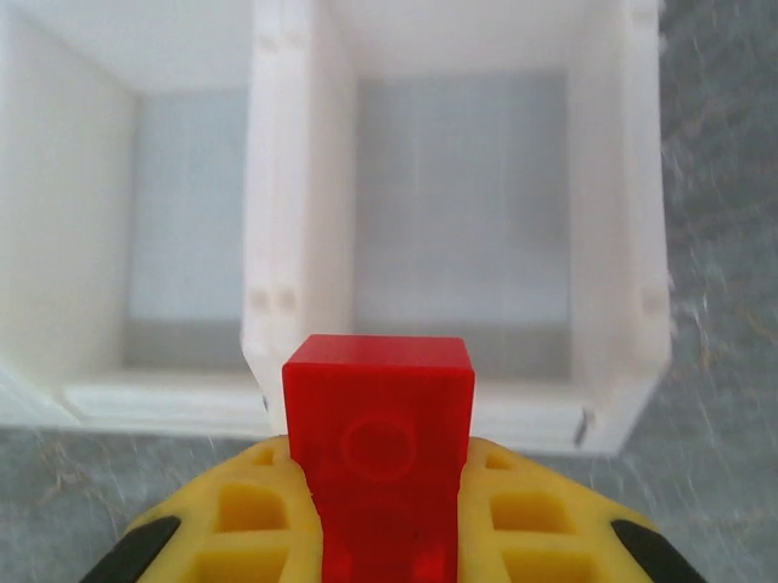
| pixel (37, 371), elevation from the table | 1.9 inches |
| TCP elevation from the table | 5.2 inches |
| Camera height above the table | 8.9 inches |
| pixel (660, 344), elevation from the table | 3.0 inches |
